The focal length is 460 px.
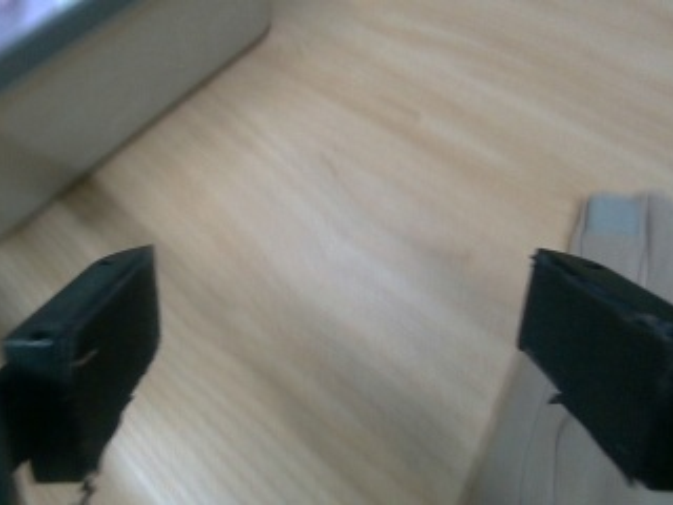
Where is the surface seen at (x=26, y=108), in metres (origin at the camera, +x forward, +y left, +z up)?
(0.202, 0.146, 0.068)

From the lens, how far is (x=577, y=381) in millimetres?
82

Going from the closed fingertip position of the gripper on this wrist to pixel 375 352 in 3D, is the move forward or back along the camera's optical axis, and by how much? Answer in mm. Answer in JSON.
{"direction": "forward", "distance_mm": 93}

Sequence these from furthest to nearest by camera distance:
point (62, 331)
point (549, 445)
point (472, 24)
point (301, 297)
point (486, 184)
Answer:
point (472, 24) → point (486, 184) → point (301, 297) → point (549, 445) → point (62, 331)

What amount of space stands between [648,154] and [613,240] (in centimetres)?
6.2

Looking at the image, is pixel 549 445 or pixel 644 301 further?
pixel 549 445

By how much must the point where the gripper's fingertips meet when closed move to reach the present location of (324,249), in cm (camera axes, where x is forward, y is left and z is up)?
(11.8, 0.4, 0.8)

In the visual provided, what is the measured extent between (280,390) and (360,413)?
35 millimetres

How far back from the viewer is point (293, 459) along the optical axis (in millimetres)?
185

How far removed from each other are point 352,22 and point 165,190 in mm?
177

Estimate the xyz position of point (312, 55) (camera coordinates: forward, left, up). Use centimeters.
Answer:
(30.1, 1.7, 13.0)

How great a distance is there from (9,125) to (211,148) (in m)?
0.10

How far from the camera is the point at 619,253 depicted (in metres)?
0.23

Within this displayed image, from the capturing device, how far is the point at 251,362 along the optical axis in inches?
8.03

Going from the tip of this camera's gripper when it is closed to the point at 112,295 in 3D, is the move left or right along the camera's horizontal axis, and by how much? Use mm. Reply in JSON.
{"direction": "left", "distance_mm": 35}

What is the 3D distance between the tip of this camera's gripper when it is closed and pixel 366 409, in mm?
102

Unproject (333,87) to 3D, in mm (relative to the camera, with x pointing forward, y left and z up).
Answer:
(286, 3, 103)

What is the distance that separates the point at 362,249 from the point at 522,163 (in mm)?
100

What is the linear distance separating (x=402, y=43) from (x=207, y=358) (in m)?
0.23

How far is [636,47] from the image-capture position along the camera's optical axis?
0.29 meters

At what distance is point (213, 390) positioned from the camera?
0.20 m

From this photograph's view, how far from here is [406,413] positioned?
19.3 centimetres

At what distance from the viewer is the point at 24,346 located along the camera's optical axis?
0.188 feet

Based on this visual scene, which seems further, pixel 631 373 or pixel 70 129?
pixel 70 129

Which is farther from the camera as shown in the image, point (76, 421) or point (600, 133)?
point (600, 133)

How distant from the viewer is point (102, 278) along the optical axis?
0.07m

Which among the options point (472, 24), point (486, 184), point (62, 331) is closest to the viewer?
point (62, 331)
